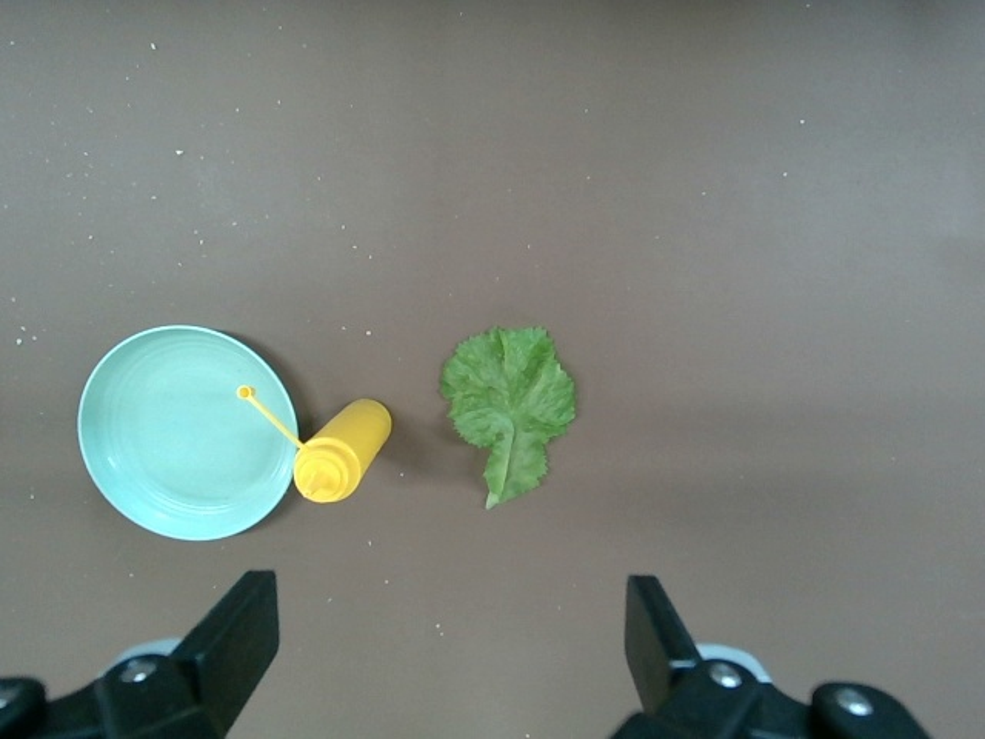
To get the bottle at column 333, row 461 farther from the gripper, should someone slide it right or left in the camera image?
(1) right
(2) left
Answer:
2
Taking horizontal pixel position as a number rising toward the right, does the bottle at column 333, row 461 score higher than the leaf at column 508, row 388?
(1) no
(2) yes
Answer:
1
